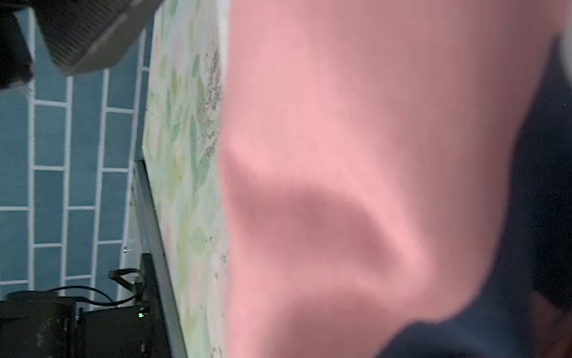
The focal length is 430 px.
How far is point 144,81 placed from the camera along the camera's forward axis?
2.126ft

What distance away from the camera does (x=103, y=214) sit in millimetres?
737

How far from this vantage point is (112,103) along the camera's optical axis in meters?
0.652

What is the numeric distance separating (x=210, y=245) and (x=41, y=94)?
16.35 inches

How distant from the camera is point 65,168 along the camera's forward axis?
68.2 cm

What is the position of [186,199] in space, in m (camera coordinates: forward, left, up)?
(0.394, 0.080, -0.016)

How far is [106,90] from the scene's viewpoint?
642mm

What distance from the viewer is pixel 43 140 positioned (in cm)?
65.3

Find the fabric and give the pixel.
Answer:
(417, 107)

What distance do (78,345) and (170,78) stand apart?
0.840 feet

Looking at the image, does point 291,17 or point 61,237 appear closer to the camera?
point 291,17

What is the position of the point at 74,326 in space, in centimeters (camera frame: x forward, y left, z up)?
(46.7, 19.6, -13.1)

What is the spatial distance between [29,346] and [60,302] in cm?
4.0

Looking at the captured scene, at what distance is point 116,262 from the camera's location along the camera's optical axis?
2.593 feet

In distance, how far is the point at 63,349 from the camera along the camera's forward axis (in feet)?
1.498

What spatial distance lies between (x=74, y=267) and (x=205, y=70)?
1.767 feet
